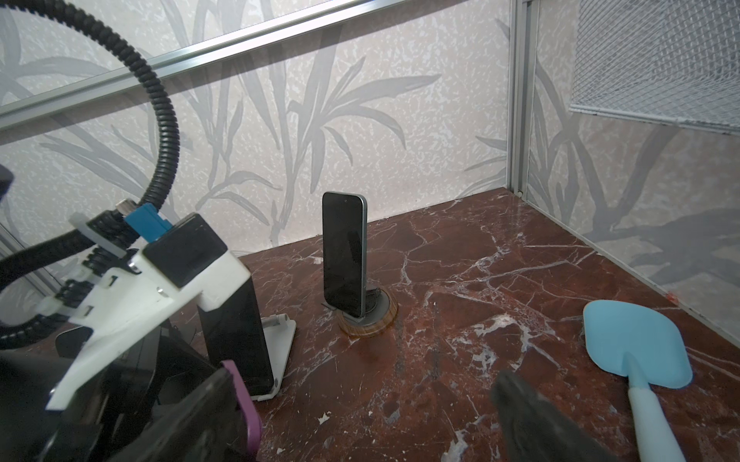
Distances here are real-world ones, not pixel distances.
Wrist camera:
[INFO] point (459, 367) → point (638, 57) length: 34 cm.
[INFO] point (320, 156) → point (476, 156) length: 36 cm.
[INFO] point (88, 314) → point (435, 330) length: 32 cm.
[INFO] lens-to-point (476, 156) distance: 61 cm.
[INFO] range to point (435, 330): 34 cm.
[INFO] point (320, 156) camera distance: 59 cm.
